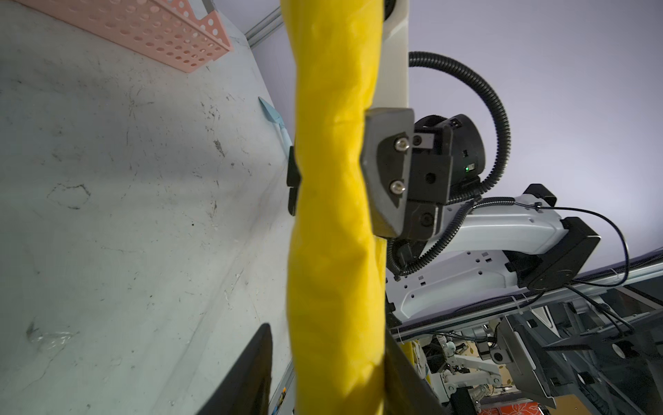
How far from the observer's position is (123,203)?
214 millimetres

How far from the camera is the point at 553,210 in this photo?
30.1 cm

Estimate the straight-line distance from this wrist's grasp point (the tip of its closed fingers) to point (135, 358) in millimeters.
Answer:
181

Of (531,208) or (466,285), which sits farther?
(466,285)

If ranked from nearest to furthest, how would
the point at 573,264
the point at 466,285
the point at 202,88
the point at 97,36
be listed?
the point at 97,36 → the point at 573,264 → the point at 466,285 → the point at 202,88

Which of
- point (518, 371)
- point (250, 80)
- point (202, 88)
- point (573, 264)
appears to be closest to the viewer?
point (573, 264)

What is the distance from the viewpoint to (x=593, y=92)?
57.2 centimetres

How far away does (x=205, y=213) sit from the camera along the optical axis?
0.985 ft

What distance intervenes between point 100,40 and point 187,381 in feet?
1.127

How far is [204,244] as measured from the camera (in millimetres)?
280

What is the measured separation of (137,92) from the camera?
0.900 ft

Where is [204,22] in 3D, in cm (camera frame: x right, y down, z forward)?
(-18.7, -26.2, 36.1)

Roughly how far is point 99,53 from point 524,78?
33.53 inches

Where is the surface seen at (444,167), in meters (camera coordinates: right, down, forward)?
(0.073, -0.021, 0.142)

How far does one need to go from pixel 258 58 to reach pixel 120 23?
1.958 feet

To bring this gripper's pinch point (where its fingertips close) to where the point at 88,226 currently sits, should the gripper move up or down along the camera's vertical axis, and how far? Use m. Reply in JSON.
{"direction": "up", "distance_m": 0.035}

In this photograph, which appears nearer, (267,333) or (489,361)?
(267,333)

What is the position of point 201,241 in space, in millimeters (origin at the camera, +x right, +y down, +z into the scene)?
(-148, 42, 279)

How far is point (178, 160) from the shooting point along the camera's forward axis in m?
0.292

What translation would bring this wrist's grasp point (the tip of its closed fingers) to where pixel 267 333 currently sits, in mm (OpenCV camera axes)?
(-21, -6, -6)

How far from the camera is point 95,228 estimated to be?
188 millimetres

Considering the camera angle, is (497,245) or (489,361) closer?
(497,245)

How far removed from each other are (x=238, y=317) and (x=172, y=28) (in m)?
0.336

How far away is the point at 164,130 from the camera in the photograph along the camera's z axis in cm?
29.0

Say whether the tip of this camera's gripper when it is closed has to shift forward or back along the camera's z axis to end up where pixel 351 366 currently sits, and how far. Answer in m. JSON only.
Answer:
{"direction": "back", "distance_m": 0.028}

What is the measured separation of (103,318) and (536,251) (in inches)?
17.76

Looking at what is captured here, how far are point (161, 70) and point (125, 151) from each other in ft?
0.508
